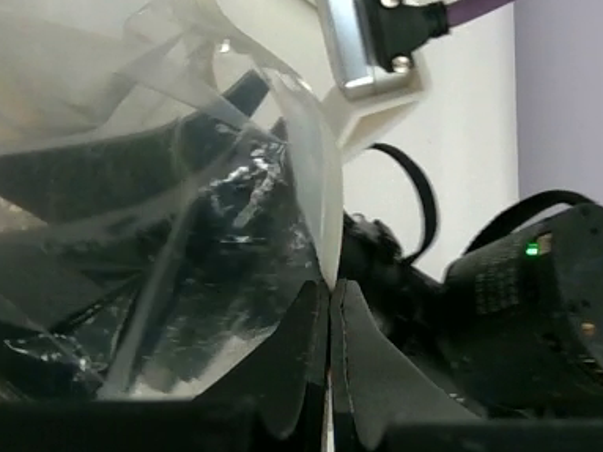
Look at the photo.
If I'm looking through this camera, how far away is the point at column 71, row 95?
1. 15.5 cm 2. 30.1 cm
2
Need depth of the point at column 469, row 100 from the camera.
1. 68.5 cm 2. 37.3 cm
1
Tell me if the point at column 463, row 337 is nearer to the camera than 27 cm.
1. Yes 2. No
1
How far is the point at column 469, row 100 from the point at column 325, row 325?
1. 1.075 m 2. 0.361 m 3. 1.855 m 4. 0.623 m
4
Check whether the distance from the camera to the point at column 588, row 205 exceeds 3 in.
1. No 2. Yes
2
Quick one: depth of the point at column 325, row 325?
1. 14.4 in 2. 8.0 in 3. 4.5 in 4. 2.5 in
3
